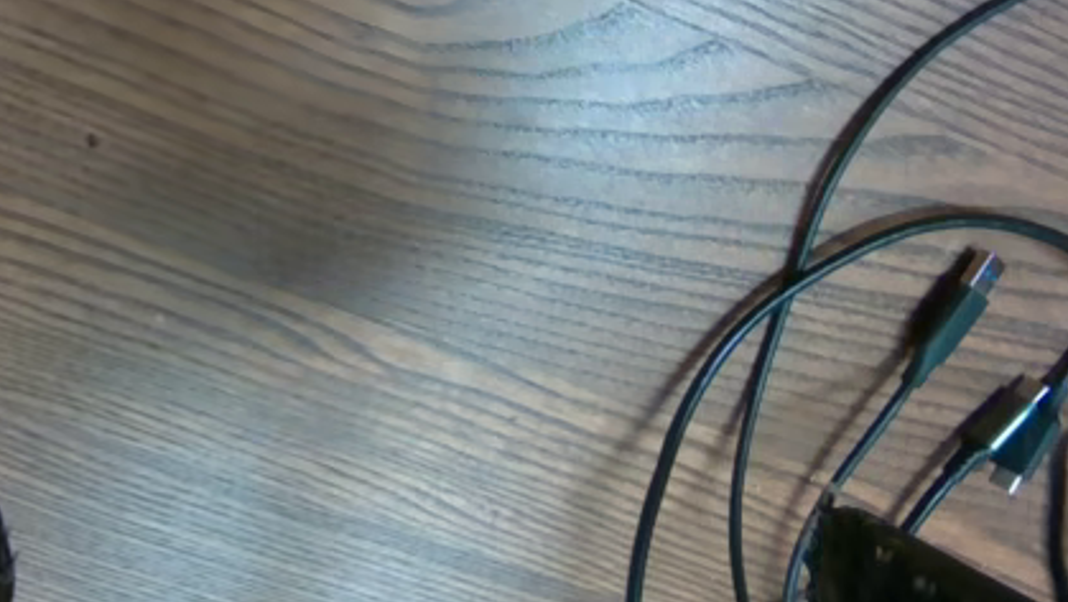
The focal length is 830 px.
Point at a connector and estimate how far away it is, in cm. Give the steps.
Position in the image: (952, 312)
Edge pixels: (907, 366), (994, 255)
Apparent size = √((994 - 907)² + (366 - 255)²) = 141 px
True size ≈ 4.5 cm
Distance = focal length · true size / apparent size = 830 · 4.5 / 141 = 26.5 cm
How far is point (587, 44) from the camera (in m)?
0.250
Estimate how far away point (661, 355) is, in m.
0.278
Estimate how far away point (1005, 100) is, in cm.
25.9
